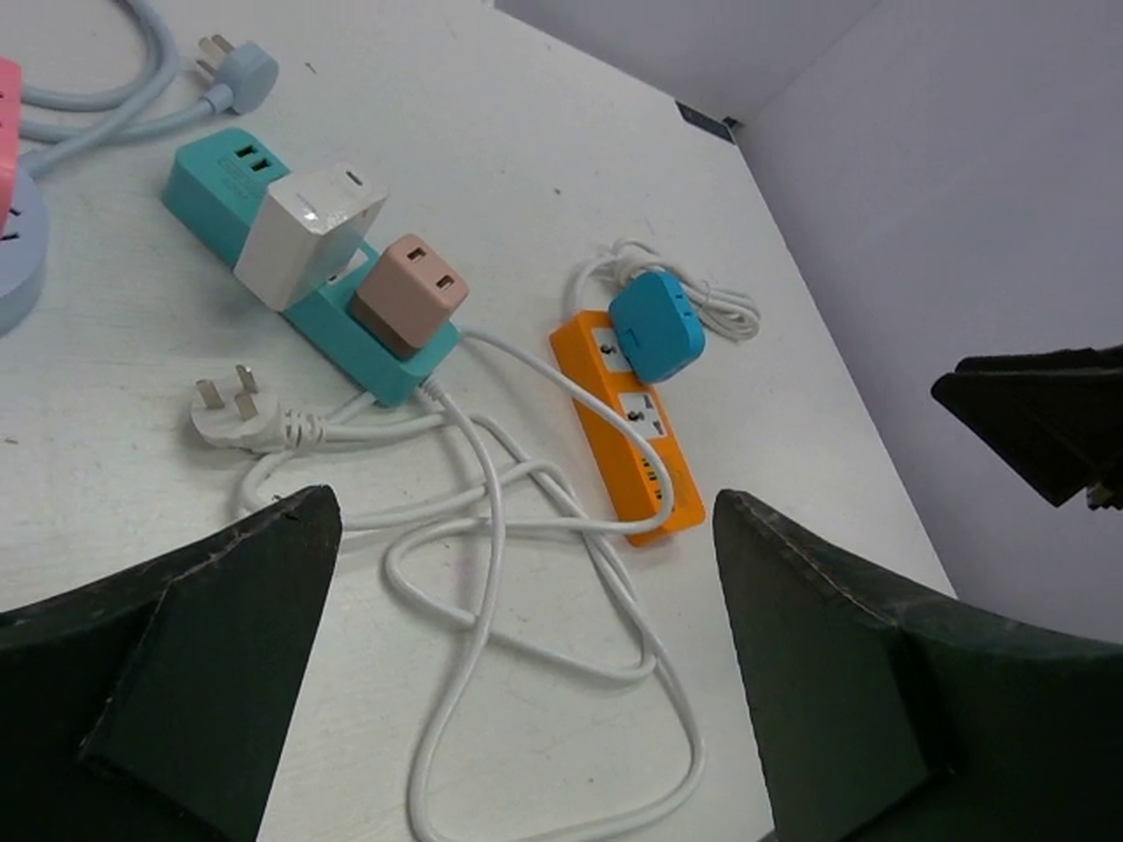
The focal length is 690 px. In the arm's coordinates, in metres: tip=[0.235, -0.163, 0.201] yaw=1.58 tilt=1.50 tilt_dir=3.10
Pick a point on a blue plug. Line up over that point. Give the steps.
Blue plug: at (660, 334)
Where the gripper would land: (245, 678)
Offset right in the picture ≈ 0.180 m
Offset up in the picture ≈ 0.229 m
Picture right, in the arm's axes = (cos(yaw), sin(yaw)) = (cos(1.58), sin(1.58)) = (-0.009, 1.000)
Picture up, in the arm's axes = (-sin(yaw), cos(yaw)) = (-1.000, -0.009)
Move = offset right × picture right + offset up × picture up = 0.180 × (-0.009, 1.000) + 0.229 × (-1.000, -0.009) = (-0.231, 0.178) m
Goal = tip + move = (0.235, -0.163) + (-0.231, 0.178) = (0.004, 0.015) m
Distance to move = √((-0.231)² + 0.178²) = 0.292 m
Lined up already (within 0.02 m)? 0.292 ≥ 0.02, so no
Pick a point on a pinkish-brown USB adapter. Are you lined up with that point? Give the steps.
Pinkish-brown USB adapter: at (411, 293)
Where the gripper would land: (245, 678)
Offset right in the picture ≈ 0.010 m
Offset up in the picture ≈ 0.156 m
Picture right, in the arm's axes = (cos(yaw), sin(yaw)) = (cos(1.58), sin(1.58)) = (-0.009, 1.000)
Picture up, in the arm's axes = (-sin(yaw), cos(yaw)) = (-1.000, -0.009)
Move = offset right × picture right + offset up × picture up = 0.010 × (-0.009, 1.000) + 0.156 × (-1.000, -0.009) = (-0.156, 0.009) m
Goal = tip + move = (0.235, -0.163) + (-0.156, 0.009) = (0.079, -0.154) m
Distance to move = √((-0.156)² + 0.009²) = 0.156 m
Lined up (within 0.02 m)? 0.156 ≥ 0.02, so no
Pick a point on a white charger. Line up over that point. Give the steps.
White charger: at (313, 218)
Where the gripper would land: (245, 678)
Offset right in the picture ≈ -0.043 m, after correcting for the viewing angle (in raw pixels, the point is right of the landing spot)
Offset up in the picture ≈ 0.154 m
Picture right, in the arm's axes = (cos(yaw), sin(yaw)) = (cos(1.58), sin(1.58)) = (-0.009, 1.000)
Picture up, in the arm's axes = (-sin(yaw), cos(yaw)) = (-1.000, -0.009)
Move = offset right × picture right + offset up × picture up = -0.043 × (-0.009, 1.000) + 0.154 × (-1.000, -0.009) = (-0.154, -0.044) m
Goal = tip + move = (0.235, -0.163) + (-0.154, -0.044) = (0.081, -0.207) m
Distance to move = √((-0.154)² + (-0.044)²) = 0.160 m
Lined up already (within 0.02 m)? 0.160 ≥ 0.02, so no
